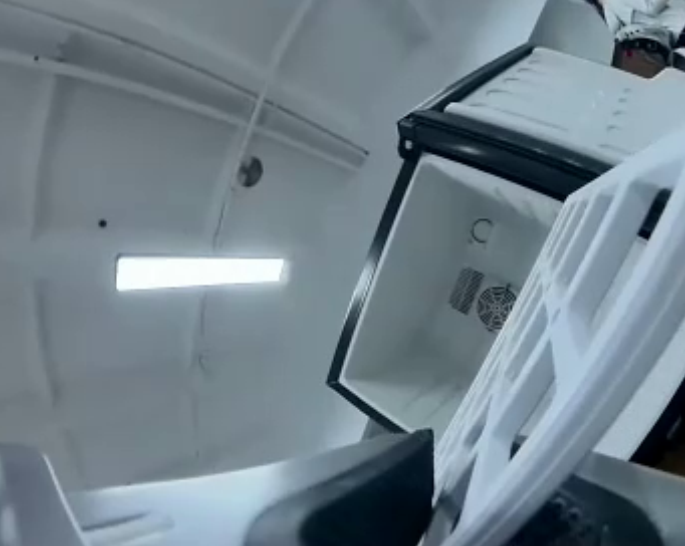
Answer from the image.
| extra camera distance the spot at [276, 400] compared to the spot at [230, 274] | 1.4 metres |
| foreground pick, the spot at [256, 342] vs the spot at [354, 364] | the spot at [354, 364] |
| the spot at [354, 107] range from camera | 2.7 metres |
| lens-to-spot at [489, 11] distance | 2.3 metres |
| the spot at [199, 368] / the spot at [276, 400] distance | 1.2 metres |
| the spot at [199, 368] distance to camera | 2.7 metres |
